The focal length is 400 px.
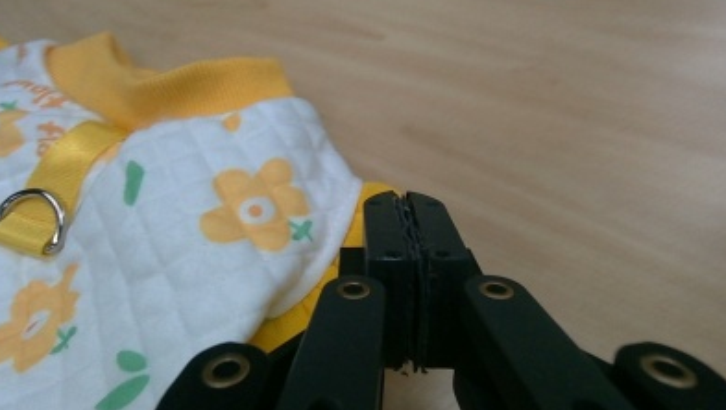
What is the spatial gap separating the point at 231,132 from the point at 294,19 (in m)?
0.111

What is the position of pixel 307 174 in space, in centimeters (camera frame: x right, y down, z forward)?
(-1.6, -0.9, 11.7)

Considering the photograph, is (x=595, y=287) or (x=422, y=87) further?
(x=422, y=87)

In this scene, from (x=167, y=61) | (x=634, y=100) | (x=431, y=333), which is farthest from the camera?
(x=167, y=61)

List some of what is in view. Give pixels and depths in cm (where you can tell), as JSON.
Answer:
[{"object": "bodice", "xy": [176, 237], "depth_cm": 9.4}, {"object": "metal D-ring", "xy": [30, 217]}]

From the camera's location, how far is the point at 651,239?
0.420ft

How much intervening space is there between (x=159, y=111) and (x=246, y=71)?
34 mm

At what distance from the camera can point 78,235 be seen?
0.344 ft

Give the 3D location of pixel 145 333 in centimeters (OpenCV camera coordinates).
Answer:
(-4.6, 2.7, 8.5)

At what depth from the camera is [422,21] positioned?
204 millimetres

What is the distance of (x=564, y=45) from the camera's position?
188mm

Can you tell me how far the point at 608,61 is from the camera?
18.0 centimetres

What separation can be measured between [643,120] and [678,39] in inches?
2.60

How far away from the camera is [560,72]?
0.580 feet

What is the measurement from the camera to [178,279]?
3.53 inches

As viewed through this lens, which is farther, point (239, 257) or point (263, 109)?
point (263, 109)

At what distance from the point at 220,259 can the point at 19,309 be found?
51mm

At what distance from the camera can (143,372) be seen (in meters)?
0.081
